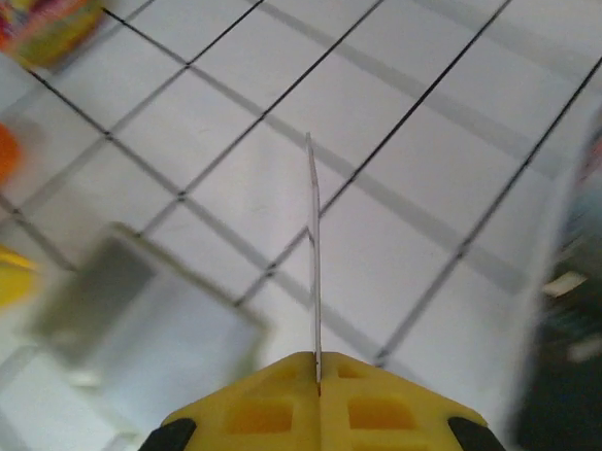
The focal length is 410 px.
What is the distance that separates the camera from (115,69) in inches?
15.53

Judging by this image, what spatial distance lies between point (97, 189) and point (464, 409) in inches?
13.65

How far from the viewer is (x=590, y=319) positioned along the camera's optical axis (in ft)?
0.81

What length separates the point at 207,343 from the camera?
27.4cm

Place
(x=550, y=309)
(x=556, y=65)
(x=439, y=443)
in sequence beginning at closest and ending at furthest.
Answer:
1. (x=439, y=443)
2. (x=550, y=309)
3. (x=556, y=65)

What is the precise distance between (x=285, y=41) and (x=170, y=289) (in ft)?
0.83

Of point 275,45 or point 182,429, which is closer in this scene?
point 182,429

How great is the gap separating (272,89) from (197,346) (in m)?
0.23

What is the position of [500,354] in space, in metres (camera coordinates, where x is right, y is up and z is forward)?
(0.130, -0.084, 0.261)

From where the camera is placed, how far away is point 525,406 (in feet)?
0.79

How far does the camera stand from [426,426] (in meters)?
0.06

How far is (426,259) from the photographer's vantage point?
0.29 m

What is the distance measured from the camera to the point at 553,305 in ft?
0.83

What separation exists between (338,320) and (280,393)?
215 mm

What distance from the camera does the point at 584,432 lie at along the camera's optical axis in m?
0.23

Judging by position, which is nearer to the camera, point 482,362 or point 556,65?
point 482,362

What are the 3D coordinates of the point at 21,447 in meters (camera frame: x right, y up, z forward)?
(-0.185, -0.147, 0.271)

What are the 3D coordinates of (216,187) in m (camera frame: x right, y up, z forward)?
(-0.068, 0.031, 0.332)

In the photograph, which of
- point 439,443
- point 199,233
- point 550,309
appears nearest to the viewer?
point 439,443

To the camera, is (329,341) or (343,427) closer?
(343,427)

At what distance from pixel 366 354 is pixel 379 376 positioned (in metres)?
0.20

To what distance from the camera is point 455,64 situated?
35.6 centimetres

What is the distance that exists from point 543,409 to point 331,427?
0.787 feet
